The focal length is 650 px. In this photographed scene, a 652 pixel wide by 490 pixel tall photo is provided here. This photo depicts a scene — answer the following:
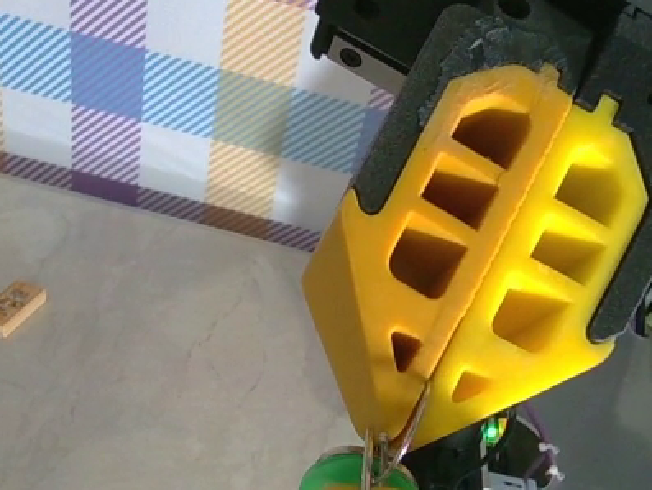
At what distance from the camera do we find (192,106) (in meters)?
0.79

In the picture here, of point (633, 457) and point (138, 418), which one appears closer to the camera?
point (138, 418)

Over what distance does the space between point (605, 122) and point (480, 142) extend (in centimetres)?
2.0

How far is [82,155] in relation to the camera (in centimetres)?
84.7

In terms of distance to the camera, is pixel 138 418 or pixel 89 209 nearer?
pixel 138 418

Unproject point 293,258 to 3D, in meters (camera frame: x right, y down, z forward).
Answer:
(-0.037, 0.017, 0.756)

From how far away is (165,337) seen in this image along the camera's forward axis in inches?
23.66

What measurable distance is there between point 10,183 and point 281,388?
433mm

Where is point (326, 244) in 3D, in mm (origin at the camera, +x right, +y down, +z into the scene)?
(0, 0, 107)

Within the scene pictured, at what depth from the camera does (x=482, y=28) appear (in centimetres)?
10.4

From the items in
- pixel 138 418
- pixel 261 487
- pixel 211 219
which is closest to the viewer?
pixel 261 487

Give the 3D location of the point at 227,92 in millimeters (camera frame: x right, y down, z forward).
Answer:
(-115, -178, 776)

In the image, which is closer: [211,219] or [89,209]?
[89,209]

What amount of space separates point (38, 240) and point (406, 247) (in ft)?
2.18

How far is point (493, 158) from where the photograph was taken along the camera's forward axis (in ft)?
0.36

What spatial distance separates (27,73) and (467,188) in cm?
82.0

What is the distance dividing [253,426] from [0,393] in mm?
200

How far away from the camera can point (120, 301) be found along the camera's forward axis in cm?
63.3

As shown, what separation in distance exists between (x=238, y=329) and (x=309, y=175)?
0.25m

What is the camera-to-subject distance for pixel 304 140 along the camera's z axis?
2.592 feet

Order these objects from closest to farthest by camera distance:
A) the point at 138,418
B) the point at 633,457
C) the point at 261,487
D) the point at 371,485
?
the point at 371,485 < the point at 261,487 < the point at 138,418 < the point at 633,457

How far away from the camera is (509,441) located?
574mm

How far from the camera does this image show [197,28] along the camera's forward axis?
74.3cm
